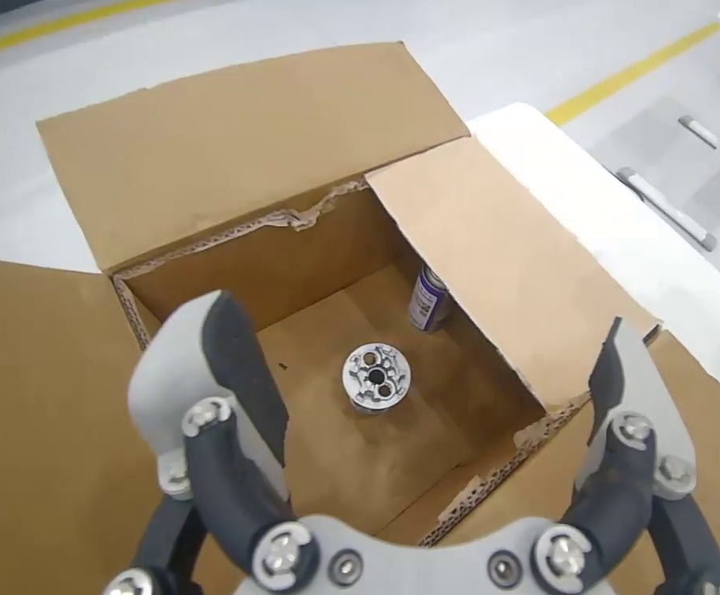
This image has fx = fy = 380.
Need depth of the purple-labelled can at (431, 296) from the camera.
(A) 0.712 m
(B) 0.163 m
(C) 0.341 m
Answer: C
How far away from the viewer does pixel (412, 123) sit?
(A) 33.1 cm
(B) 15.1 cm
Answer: A
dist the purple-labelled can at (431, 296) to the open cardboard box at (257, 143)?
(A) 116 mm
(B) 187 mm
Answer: B
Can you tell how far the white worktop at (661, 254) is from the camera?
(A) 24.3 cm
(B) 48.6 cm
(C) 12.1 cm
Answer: B
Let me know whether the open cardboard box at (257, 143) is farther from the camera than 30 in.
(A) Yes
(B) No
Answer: B
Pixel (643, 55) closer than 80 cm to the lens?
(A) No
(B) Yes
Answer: A
